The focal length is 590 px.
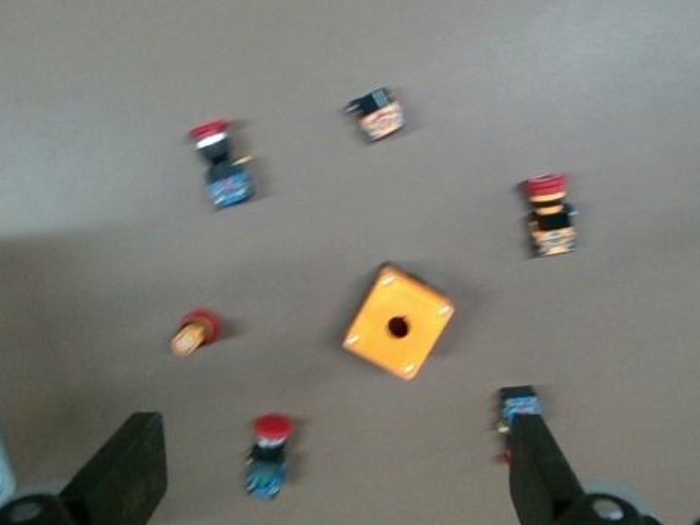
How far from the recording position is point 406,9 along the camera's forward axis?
0.543m

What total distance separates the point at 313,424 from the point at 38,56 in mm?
457

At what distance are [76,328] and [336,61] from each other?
1.251 feet

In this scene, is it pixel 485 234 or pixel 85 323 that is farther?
pixel 85 323

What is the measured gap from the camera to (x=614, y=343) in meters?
0.595

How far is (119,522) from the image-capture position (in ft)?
0.424

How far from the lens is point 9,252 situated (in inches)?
24.30

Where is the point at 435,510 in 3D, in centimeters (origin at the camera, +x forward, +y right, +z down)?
(64.5, 9.3, 26.9)

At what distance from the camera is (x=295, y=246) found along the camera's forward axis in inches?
23.47

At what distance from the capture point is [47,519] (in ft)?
0.354

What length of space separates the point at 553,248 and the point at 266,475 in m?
0.369

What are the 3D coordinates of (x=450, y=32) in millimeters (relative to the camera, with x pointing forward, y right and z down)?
(544, 96, -219)

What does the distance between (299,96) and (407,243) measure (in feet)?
0.586

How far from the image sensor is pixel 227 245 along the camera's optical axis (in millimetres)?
601

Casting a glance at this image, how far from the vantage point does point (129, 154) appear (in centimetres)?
58.9

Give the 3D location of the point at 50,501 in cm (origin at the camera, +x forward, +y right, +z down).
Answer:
(11.5, -5.6, 4.4)

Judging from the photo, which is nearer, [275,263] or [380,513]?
[275,263]

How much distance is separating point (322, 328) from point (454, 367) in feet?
0.468

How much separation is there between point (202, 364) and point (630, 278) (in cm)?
44.9

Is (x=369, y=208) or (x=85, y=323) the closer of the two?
(x=369, y=208)

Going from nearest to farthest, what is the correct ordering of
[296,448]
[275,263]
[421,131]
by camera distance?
[421,131] < [275,263] < [296,448]

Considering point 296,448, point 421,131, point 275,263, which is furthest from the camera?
point 296,448

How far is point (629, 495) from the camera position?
627 millimetres
